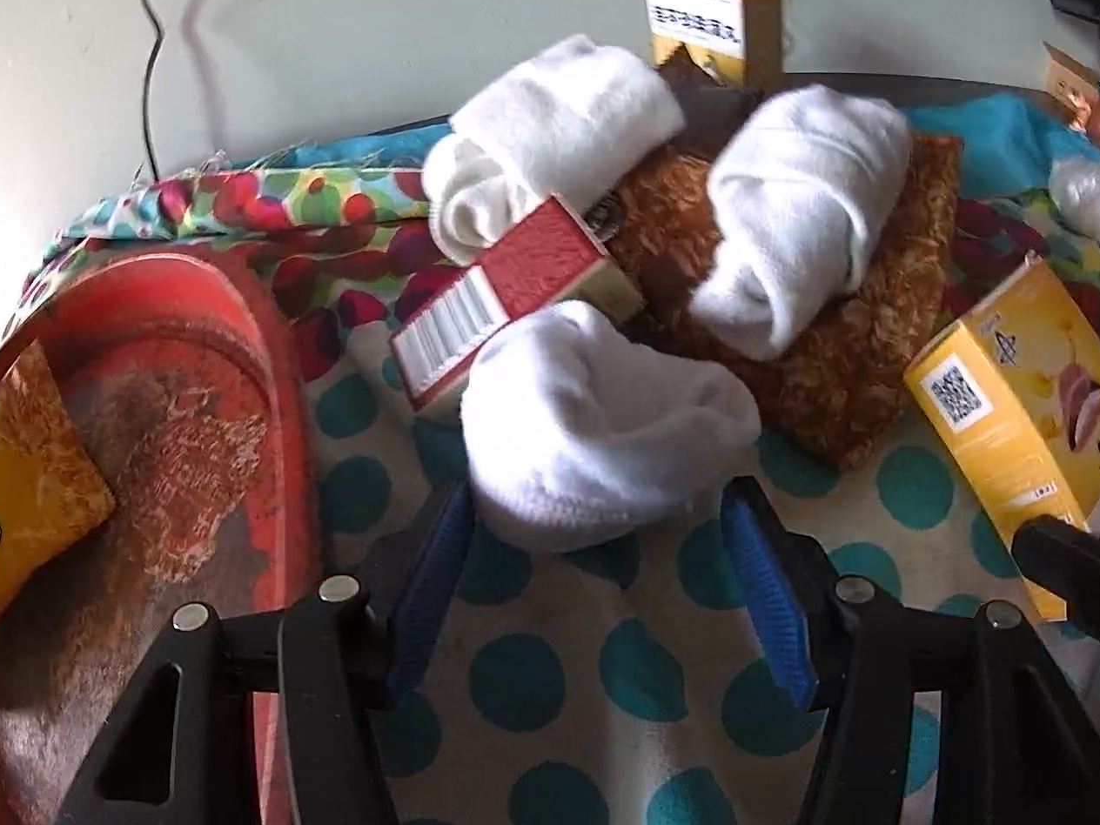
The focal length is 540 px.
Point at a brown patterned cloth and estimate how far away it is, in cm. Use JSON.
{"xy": [834, 390], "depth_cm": 12.8}
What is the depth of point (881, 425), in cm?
12.4
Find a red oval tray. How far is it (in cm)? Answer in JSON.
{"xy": [171, 354], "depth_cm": 17.4}
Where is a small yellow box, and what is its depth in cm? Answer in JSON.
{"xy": [727, 16], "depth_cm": 16.4}
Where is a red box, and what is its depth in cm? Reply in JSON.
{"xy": [549, 256], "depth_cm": 12.2}
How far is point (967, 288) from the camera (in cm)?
16.1
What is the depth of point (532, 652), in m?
0.105
